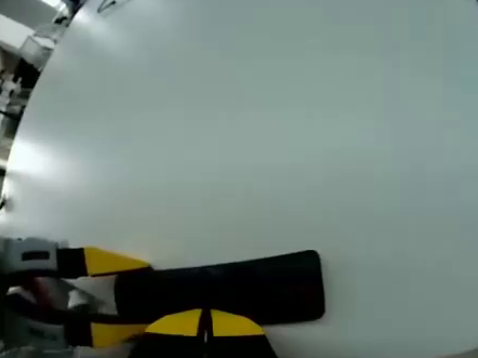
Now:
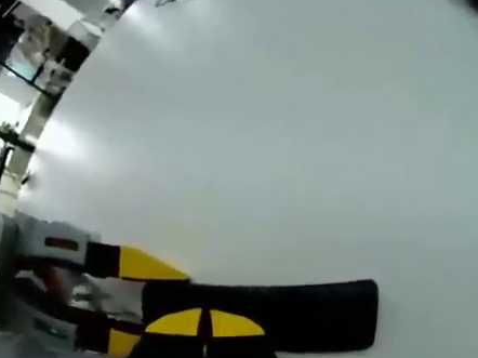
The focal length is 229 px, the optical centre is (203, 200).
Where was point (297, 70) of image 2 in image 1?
[237, 50]
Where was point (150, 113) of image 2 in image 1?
[105, 116]
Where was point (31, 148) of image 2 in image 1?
[2, 172]
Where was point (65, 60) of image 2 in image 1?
[21, 78]
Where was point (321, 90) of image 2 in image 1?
[261, 64]
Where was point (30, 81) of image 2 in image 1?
out of view
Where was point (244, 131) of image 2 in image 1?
[191, 117]
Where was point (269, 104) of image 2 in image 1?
[212, 87]
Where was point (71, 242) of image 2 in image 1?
[43, 253]
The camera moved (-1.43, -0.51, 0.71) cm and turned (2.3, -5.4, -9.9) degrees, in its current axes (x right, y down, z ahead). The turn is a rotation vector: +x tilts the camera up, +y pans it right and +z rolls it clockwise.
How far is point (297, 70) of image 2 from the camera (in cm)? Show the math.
Match in image 1: (237, 50)
Lens distortion: too large to triangulate
Estimated depth ≈ 16.2 cm
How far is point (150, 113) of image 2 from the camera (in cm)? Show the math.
Match in image 1: (105, 116)
Lens distortion: too large to triangulate
Estimated depth ≈ 25.6 cm
